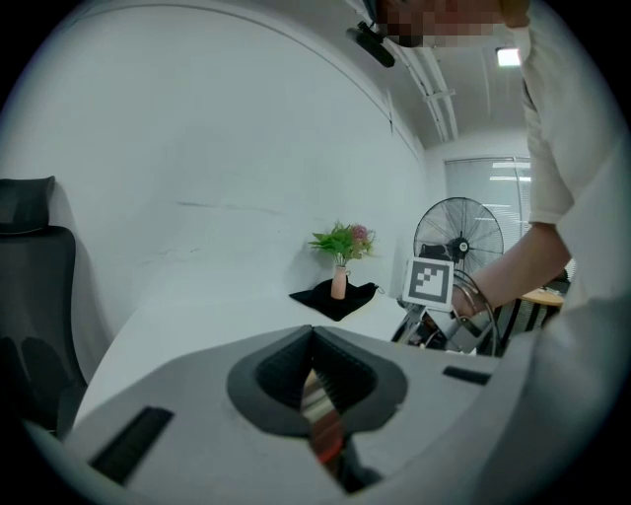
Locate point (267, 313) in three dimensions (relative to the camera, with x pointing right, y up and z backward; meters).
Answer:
(-0.145, -0.182, -0.417)

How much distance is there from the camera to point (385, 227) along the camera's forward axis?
1.031m

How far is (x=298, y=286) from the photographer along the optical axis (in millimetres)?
602

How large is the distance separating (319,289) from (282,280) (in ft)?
0.522

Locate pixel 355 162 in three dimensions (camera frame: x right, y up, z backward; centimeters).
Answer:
(22.0, 50.7, -74.4)

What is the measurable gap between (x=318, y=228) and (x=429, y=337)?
1.785 ft

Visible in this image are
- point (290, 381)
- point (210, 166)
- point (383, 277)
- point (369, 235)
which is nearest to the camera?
point (290, 381)

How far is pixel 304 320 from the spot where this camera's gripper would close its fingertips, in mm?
327

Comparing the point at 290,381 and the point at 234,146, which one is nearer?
the point at 290,381

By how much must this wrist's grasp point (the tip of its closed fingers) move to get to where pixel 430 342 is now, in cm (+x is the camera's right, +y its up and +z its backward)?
(15.0, -7.1, -4.7)

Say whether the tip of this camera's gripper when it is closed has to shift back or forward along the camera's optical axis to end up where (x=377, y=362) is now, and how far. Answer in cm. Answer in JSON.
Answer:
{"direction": "back", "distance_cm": 5.2}

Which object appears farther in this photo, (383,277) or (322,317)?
(383,277)

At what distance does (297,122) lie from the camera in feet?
1.640

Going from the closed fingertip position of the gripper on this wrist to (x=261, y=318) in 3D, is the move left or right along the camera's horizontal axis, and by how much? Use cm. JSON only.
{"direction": "left", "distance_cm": 16.0}

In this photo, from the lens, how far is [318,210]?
622 mm

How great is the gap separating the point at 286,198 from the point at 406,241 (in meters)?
1.324

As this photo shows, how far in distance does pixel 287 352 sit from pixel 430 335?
0.653ft

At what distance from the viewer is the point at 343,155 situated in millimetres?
680

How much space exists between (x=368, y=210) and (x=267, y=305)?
2.469ft

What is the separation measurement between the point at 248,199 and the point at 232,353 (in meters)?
0.472

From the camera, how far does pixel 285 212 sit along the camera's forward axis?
1.733 feet

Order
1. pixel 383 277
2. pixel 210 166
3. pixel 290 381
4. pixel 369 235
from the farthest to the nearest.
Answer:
1. pixel 383 277
2. pixel 369 235
3. pixel 210 166
4. pixel 290 381

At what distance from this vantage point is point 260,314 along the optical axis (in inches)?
15.92

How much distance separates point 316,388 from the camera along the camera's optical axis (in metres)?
0.184

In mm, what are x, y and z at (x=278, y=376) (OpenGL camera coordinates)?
(-21, -68, -66)

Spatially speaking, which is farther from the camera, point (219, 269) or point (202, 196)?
point (219, 269)

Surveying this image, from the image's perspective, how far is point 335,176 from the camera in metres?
0.662
